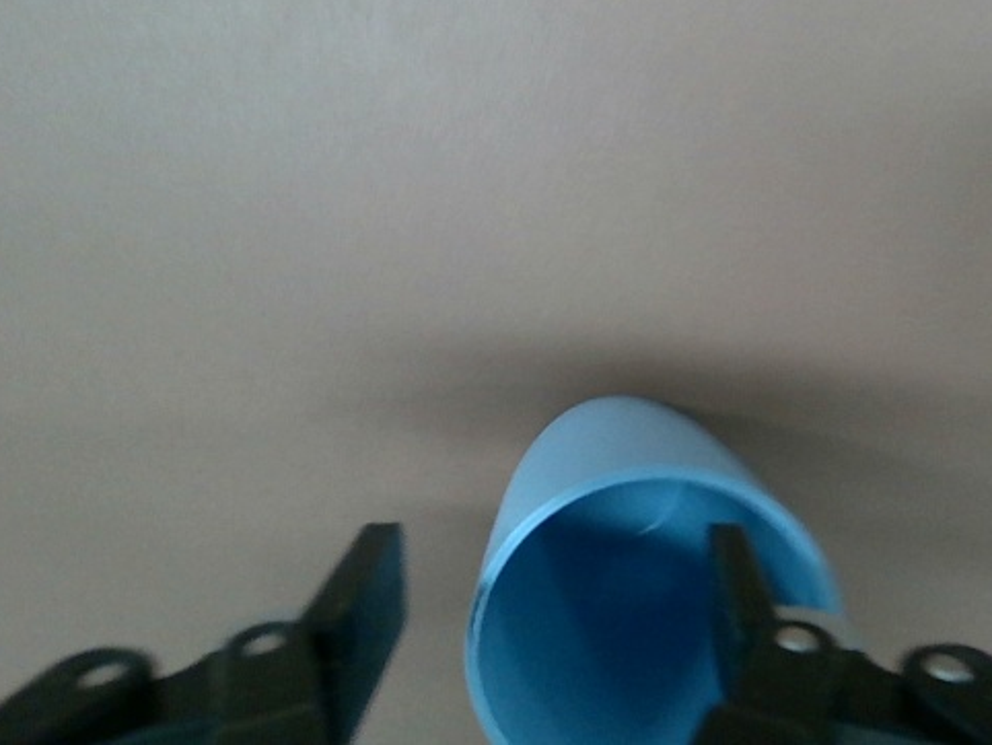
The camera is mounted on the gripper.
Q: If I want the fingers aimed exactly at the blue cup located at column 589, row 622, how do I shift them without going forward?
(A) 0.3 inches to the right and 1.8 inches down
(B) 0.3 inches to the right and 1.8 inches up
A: A
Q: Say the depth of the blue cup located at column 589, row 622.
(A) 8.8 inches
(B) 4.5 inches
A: A
